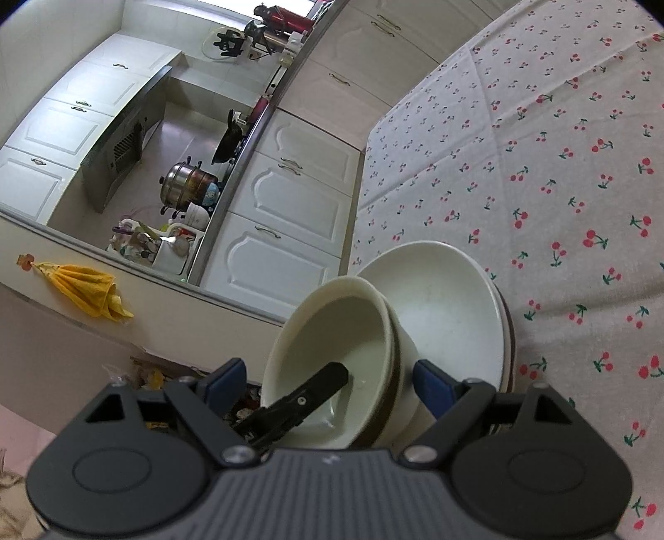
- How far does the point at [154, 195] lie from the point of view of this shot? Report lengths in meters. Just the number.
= 1.48
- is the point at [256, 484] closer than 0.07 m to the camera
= Yes
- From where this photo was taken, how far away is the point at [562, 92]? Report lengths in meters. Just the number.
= 0.15
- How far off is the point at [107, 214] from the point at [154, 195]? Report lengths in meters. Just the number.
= 0.29
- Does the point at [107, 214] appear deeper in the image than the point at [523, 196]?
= Yes
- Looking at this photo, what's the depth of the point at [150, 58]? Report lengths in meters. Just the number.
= 1.25
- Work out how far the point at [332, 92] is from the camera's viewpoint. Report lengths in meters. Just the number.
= 1.33
